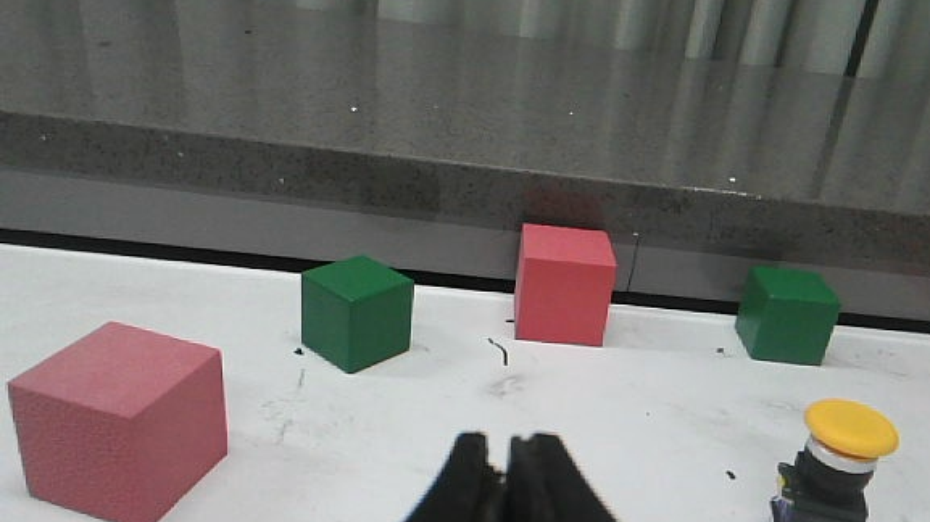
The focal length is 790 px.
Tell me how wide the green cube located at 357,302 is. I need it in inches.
Somewhere near 2.5 inches.
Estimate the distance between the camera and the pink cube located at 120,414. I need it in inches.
12.2 inches from the camera.
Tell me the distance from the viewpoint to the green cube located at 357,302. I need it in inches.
17.5 inches.
